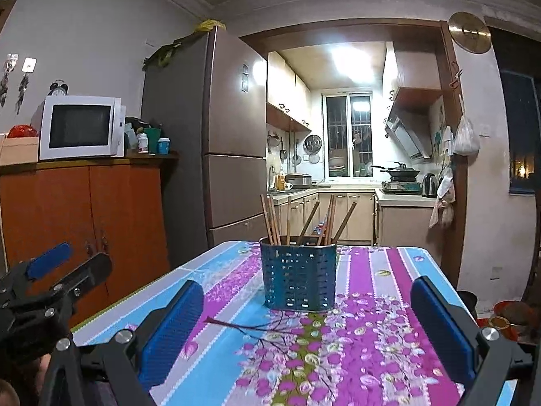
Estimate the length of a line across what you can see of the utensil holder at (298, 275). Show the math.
True span: about 14.2 cm
Edges: (262, 273), (335, 276)
Span in pixels = sqrt((335 - 262)^2 + (276 - 273)^2) = 73 px
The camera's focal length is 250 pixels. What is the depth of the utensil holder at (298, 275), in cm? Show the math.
Depth = focal length * true span / span in pixels = 250 * 14.2 / 73 = 48.6 cm
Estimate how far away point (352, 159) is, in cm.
381.6
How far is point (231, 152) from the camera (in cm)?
121.7
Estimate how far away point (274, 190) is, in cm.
312.0
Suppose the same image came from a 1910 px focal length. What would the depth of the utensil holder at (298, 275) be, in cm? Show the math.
Depth = focal length * true span / span in pixels = 1910 * 14.2 / 73 = 371.5 cm
